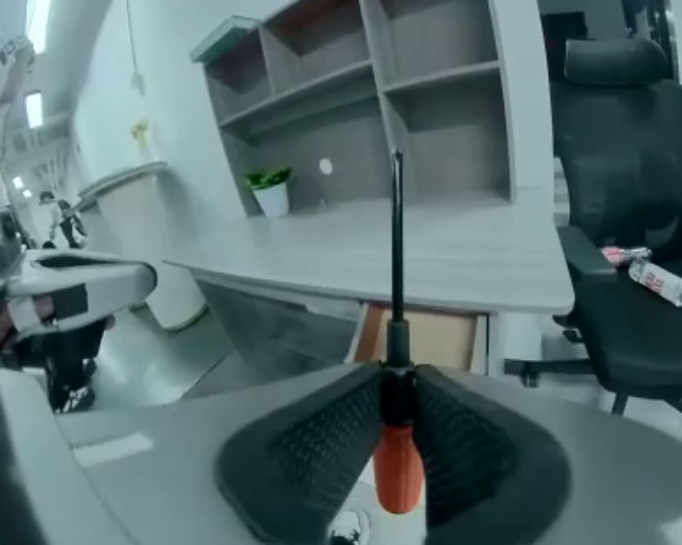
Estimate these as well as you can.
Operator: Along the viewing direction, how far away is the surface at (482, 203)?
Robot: 49.2 centimeters
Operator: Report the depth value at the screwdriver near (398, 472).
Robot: 11.6 centimeters
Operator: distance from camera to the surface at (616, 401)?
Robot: 48.5 centimeters
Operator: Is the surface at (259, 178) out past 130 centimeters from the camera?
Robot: no
